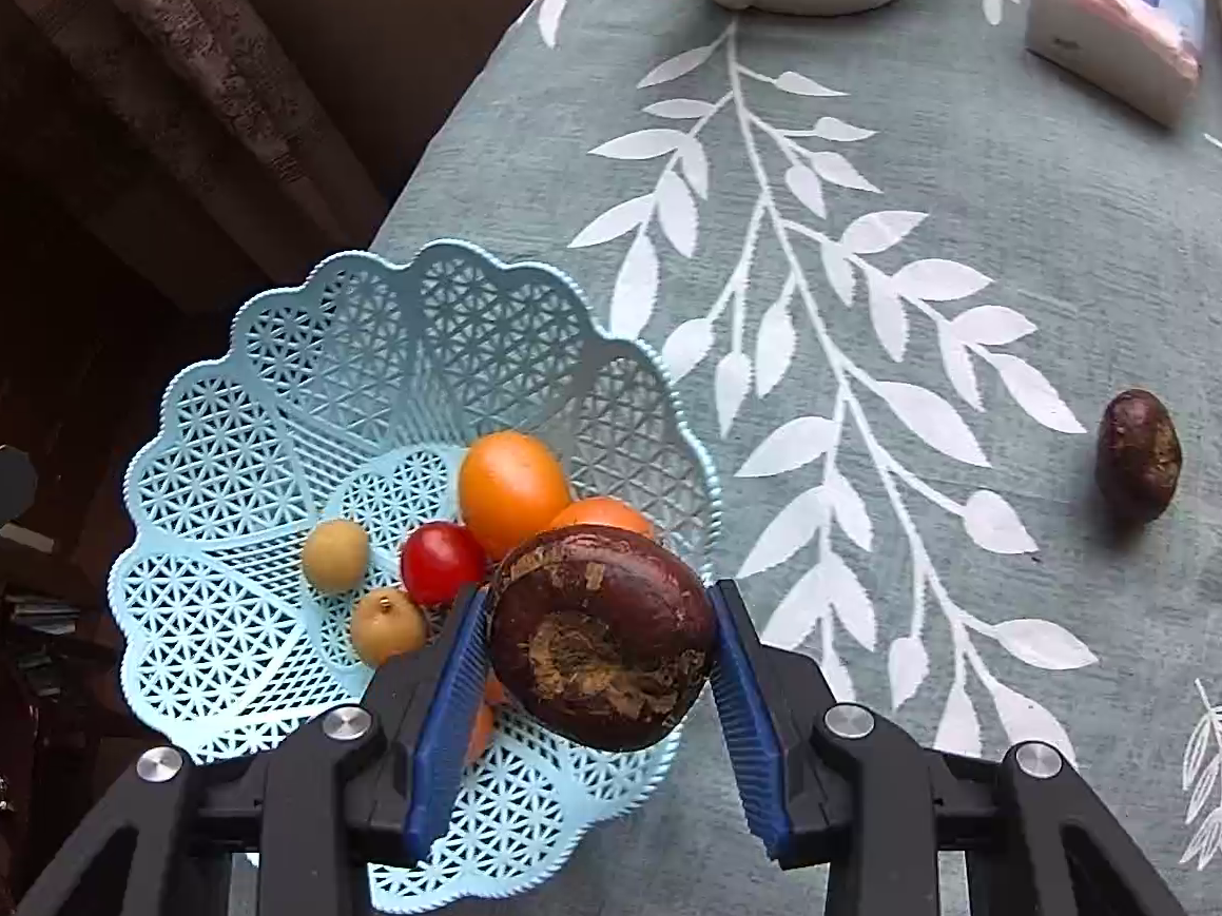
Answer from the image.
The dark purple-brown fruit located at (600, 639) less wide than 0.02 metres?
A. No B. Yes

A.

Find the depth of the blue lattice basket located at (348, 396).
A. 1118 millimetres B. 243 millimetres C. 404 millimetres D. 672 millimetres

B.

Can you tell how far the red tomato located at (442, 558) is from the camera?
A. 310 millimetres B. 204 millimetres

B.

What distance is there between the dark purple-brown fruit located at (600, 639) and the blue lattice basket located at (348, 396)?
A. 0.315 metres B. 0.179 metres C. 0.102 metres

B.

